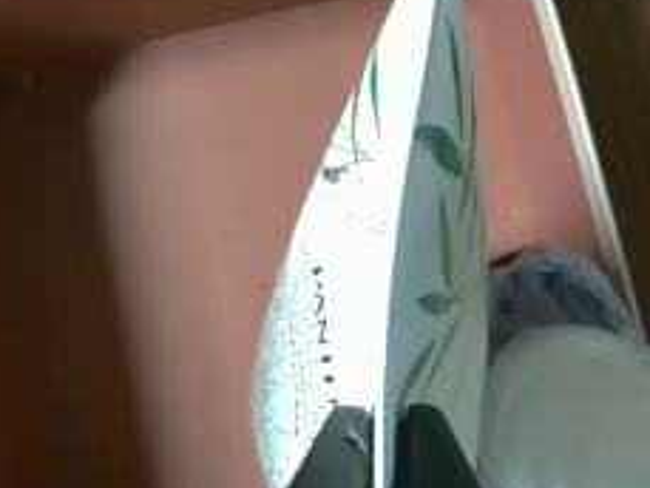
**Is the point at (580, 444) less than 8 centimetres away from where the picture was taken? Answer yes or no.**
No

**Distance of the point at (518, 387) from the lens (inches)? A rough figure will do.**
Around 8 inches

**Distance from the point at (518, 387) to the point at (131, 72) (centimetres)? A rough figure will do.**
Around 20 centimetres

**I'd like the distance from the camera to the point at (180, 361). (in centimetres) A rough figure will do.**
Around 32 centimetres

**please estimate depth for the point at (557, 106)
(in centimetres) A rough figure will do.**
Around 24 centimetres

